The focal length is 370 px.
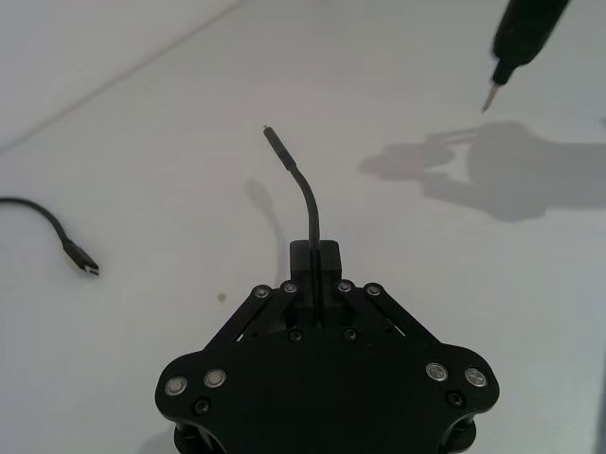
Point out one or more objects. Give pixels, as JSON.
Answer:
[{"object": "cable", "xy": [309, 202]}]

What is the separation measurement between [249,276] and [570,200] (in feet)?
0.617

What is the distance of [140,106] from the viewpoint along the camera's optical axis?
0.368 meters

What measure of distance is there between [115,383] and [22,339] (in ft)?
0.223

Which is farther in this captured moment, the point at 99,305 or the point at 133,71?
the point at 133,71

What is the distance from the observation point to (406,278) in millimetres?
194

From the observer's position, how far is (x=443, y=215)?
0.717ft

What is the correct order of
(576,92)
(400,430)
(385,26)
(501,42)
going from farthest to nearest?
(385,26) > (576,92) > (501,42) > (400,430)

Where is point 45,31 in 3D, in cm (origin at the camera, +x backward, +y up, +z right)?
(-37.7, 20.1, -26.1)

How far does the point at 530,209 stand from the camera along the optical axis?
0.211 meters

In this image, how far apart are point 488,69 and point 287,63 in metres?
0.192

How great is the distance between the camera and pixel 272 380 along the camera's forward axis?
97 mm

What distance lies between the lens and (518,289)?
7.09 inches

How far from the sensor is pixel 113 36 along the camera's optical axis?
1.408 feet

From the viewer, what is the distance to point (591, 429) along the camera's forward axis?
139 millimetres

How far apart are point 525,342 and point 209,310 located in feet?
0.496

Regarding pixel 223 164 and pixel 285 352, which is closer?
pixel 285 352

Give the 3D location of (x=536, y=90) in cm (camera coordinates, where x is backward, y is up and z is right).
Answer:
(-28.7, 10.8, 18.3)
